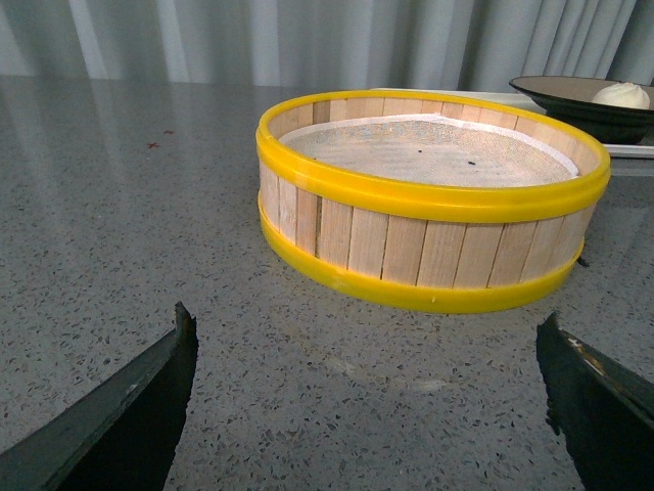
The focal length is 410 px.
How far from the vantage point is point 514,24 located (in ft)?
2.134

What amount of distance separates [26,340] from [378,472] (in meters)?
0.161

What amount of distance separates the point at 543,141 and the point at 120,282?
30.5cm

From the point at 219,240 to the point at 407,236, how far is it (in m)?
0.126

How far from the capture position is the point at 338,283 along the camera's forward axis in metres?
0.215

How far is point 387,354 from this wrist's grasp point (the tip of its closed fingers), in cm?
8.7

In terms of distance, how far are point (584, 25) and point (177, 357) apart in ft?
2.674

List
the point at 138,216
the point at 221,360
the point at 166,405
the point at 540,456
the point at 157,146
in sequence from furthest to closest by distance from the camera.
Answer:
the point at 157,146 → the point at 138,216 → the point at 221,360 → the point at 540,456 → the point at 166,405

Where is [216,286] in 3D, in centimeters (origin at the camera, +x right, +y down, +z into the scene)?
(-5.9, 1.9, 21.8)

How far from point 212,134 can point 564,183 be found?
1.199ft

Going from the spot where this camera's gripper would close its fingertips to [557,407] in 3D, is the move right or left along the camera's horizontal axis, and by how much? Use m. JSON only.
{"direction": "right", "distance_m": 0.043}

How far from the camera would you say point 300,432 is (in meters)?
0.148

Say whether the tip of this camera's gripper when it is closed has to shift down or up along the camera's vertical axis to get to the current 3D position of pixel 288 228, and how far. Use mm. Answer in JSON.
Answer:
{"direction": "up", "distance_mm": 34}

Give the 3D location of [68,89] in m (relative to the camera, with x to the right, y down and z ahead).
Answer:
(-0.397, -0.250, 0.622)

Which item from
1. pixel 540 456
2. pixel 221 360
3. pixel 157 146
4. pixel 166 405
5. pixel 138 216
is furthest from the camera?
pixel 157 146

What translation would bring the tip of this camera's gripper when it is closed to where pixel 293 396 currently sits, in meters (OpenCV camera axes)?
(-0.022, 0.036, 0.060)

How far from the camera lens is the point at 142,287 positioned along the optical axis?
0.702ft

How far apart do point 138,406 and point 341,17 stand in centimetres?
72.6

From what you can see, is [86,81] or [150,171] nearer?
[150,171]

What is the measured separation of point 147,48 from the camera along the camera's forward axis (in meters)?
0.690

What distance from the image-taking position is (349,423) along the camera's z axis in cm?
15.2

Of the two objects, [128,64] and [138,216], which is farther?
[128,64]

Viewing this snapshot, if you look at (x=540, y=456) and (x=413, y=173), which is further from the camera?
(x=413, y=173)

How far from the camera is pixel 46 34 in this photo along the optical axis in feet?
2.231

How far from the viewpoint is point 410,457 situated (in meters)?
0.142

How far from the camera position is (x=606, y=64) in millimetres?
689

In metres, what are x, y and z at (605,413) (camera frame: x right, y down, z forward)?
(0.054, 0.031, 0.078)
